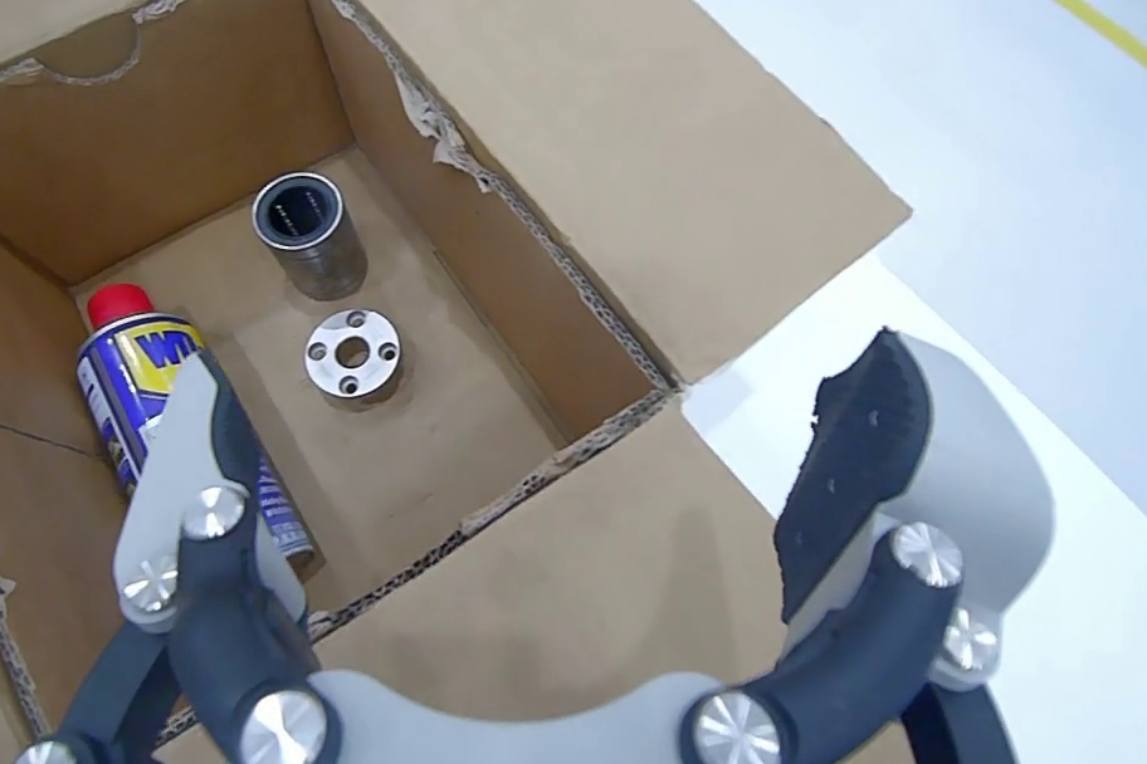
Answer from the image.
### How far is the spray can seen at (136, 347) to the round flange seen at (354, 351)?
around 114 millimetres

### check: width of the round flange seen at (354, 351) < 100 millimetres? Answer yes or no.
yes

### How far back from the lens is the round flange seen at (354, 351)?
around 373 millimetres

